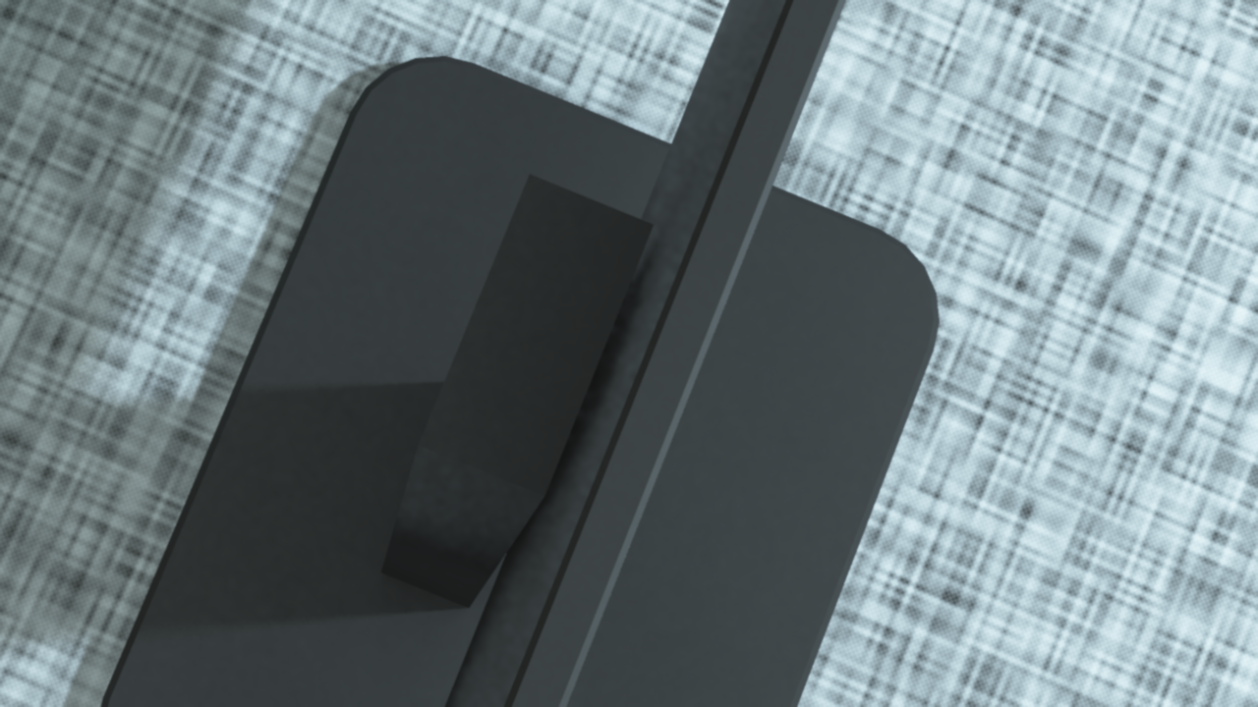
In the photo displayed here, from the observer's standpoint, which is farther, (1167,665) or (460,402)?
(1167,665)

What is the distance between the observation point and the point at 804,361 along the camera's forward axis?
897 mm

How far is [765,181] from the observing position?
47.3 cm

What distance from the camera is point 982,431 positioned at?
909 millimetres

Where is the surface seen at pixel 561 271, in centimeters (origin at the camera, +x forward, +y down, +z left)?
(61.9, -1.5, 1.2)

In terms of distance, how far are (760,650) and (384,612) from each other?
10.0 cm

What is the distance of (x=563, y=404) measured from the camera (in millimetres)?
615

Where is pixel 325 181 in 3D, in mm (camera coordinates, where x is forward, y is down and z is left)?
(892, -46, 81)

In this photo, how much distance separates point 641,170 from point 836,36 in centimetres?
7.0

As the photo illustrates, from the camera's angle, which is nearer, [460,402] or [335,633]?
[460,402]

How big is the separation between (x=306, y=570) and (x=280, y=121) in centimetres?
12.3

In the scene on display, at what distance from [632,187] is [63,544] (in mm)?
179

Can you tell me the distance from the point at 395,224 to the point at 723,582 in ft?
0.425

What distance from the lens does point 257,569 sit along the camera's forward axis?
87.4 cm

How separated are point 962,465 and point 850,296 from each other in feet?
0.183

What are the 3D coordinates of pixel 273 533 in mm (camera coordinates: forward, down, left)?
(876, 47, 93)

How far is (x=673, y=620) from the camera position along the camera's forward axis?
88.3 centimetres

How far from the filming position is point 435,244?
0.892m

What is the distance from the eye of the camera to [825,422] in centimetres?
89.5

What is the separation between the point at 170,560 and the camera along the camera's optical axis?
0.872 m
